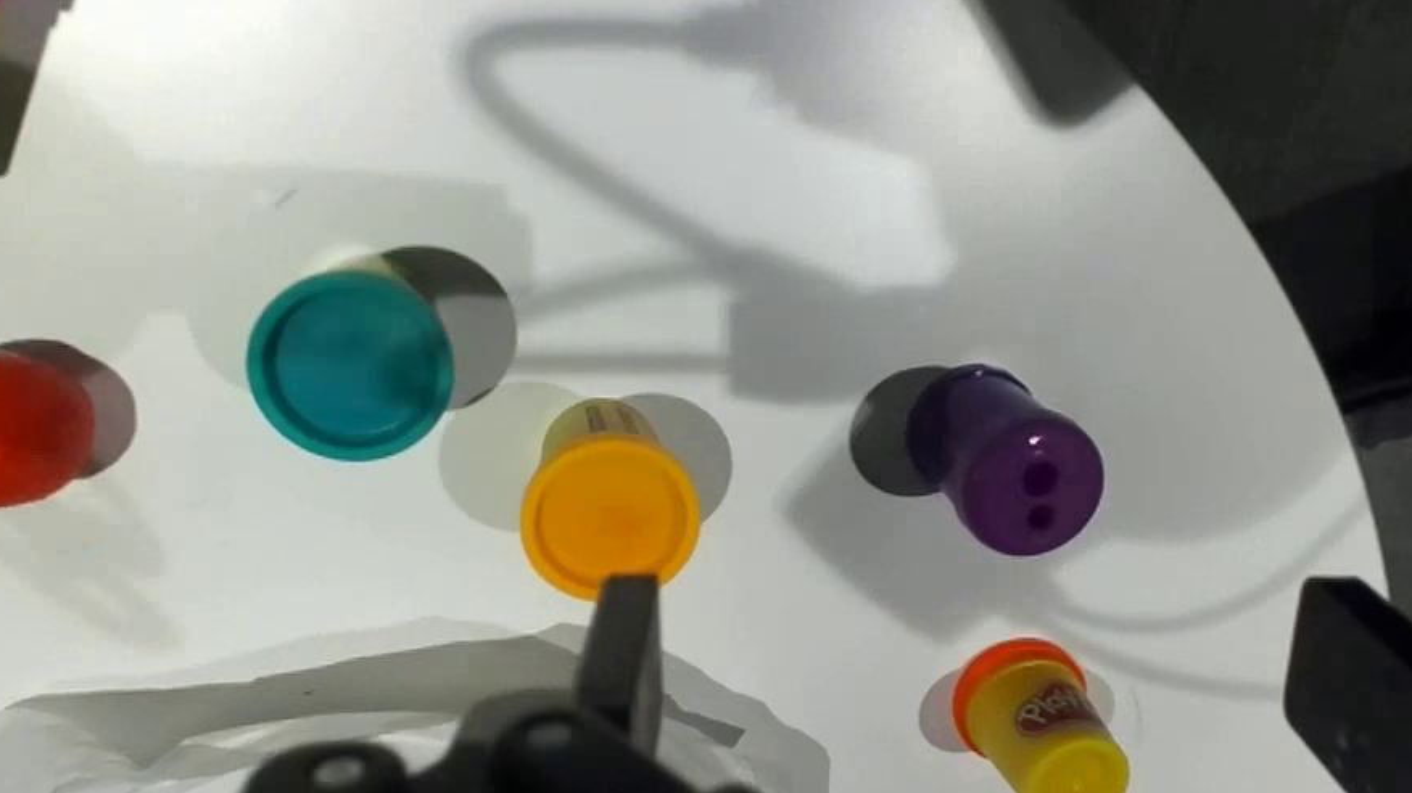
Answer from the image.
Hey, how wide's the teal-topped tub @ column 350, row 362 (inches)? Just about 2.0 inches.
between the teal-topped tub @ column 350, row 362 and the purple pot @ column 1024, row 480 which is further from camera Farther: the purple pot
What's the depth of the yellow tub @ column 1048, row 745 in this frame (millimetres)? Approximately 398 millimetres.
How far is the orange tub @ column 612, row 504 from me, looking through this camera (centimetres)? Somewhere near 33.5 centimetres.
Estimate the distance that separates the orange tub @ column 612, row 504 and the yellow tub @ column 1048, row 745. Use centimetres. They're about 17.4 centimetres apart.
